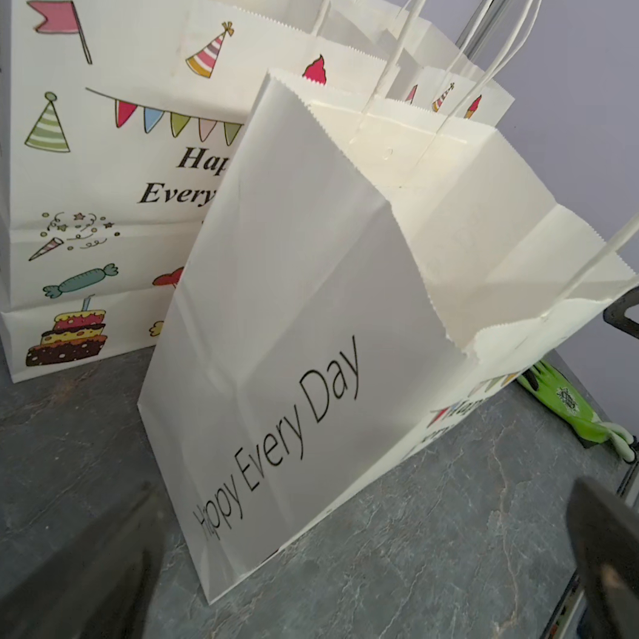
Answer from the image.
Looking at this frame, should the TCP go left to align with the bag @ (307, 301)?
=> yes
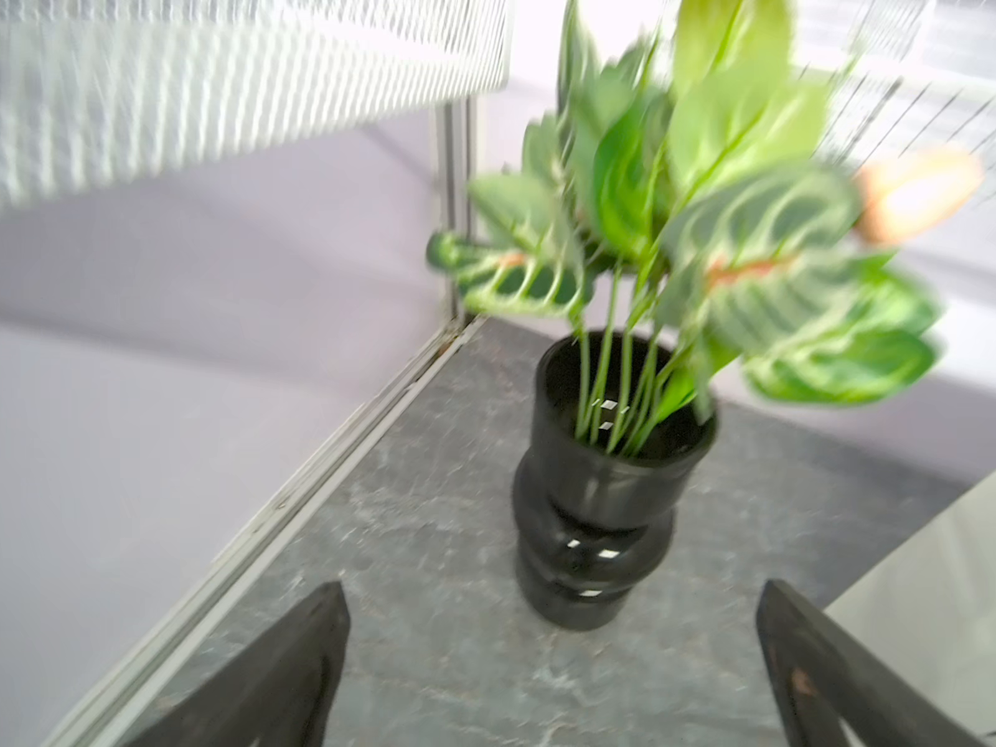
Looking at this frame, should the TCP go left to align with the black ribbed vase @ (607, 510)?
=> no
